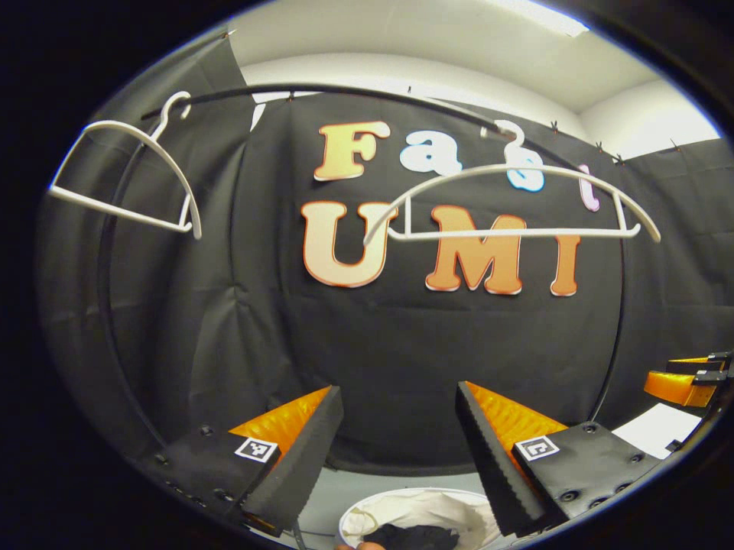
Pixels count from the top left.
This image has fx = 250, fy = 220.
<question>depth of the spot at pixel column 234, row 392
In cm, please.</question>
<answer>63.6</answer>
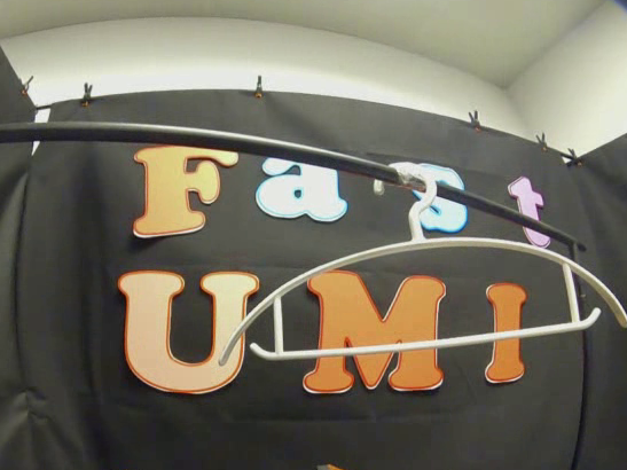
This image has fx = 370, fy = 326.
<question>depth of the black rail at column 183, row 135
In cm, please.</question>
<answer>26.6</answer>
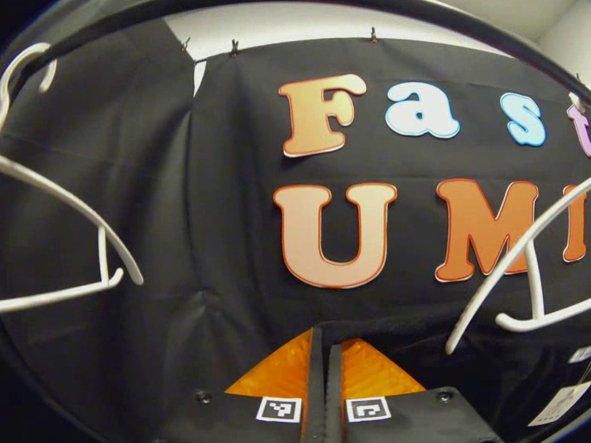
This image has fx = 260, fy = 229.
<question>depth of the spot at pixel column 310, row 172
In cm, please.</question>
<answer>67.4</answer>
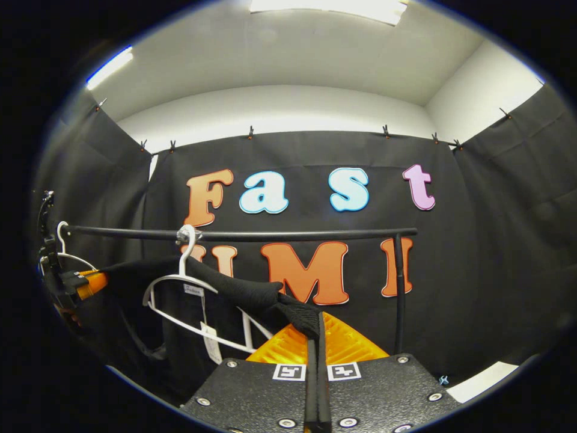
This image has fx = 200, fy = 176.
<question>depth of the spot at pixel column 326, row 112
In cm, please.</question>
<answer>200.8</answer>
